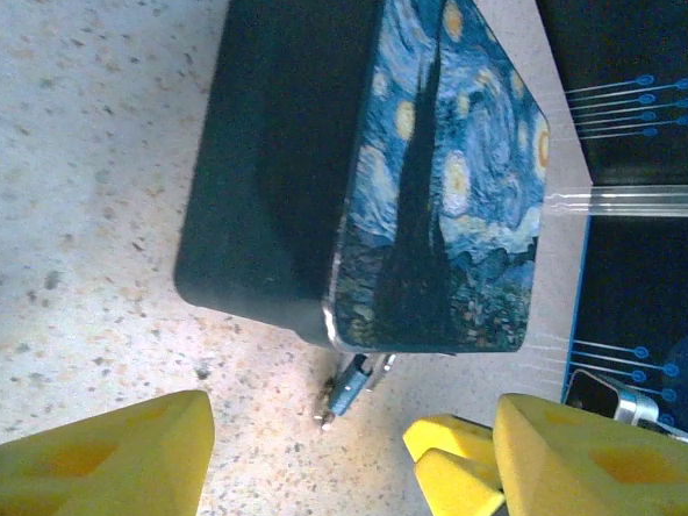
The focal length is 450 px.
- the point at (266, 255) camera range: 5 inches
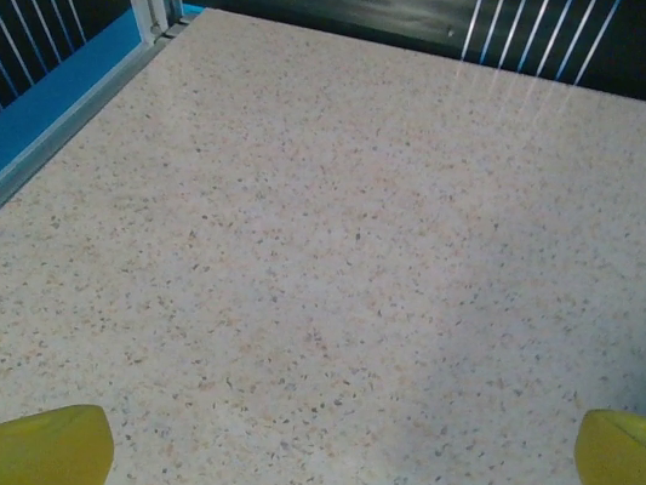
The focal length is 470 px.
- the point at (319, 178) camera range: 13 inches
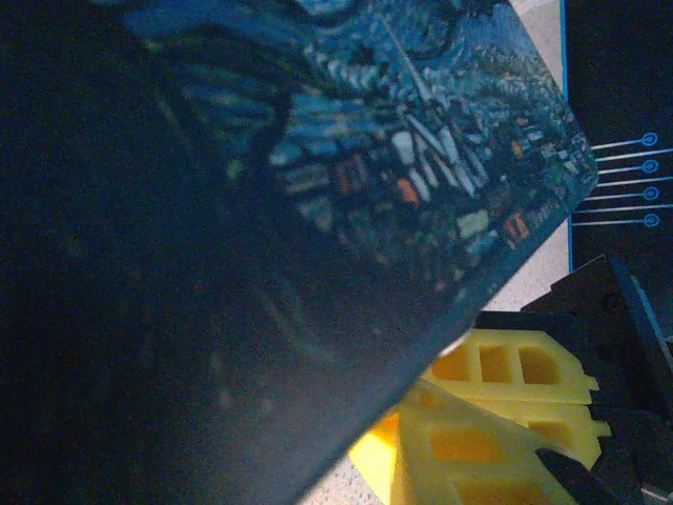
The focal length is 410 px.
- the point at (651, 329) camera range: 5 inches
